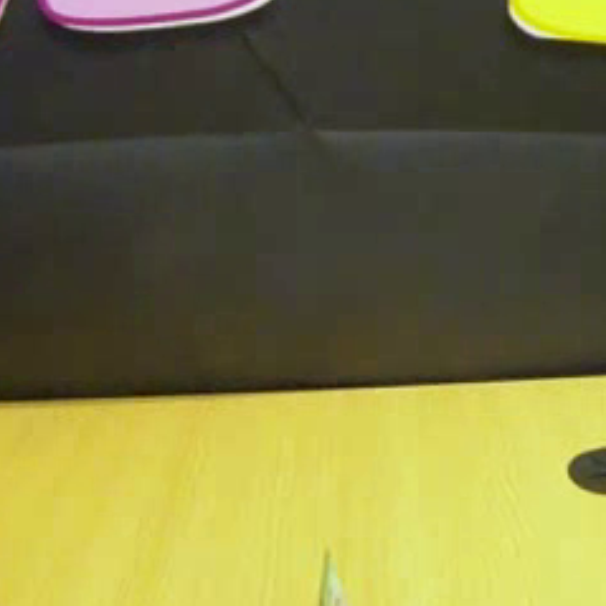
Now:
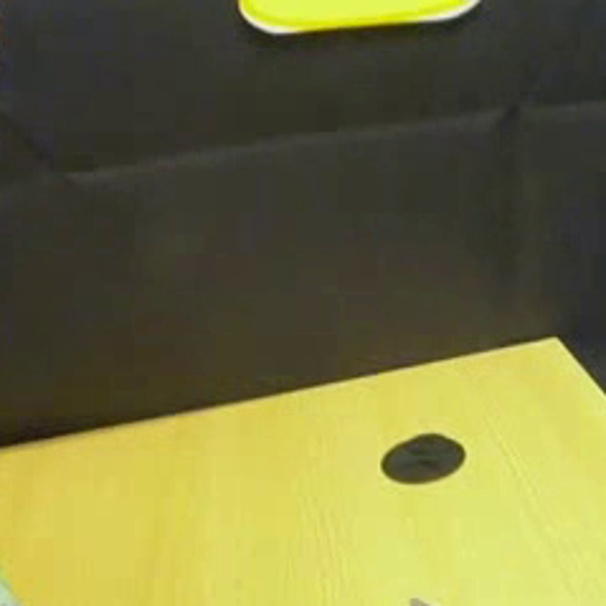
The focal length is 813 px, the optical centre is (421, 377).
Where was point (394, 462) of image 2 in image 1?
[580, 470]
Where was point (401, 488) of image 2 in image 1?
[590, 497]
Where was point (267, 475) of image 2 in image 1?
[451, 467]
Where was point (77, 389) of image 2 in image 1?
[257, 355]
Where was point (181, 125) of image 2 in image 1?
[432, 112]
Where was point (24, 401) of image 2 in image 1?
[197, 360]
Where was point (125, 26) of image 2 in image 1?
[399, 5]
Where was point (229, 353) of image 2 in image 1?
[419, 341]
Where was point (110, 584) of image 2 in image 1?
[296, 559]
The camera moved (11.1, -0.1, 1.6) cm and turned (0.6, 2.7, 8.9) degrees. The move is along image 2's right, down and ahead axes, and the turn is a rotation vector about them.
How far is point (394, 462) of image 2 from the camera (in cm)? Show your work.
Same point in image 1: (580, 470)
Lens distortion: too large to triangulate
Depth: about 54.1 cm
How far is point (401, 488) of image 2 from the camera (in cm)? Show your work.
Same point in image 1: (590, 497)
Lens distortion: too large to triangulate
Depth: about 51.4 cm
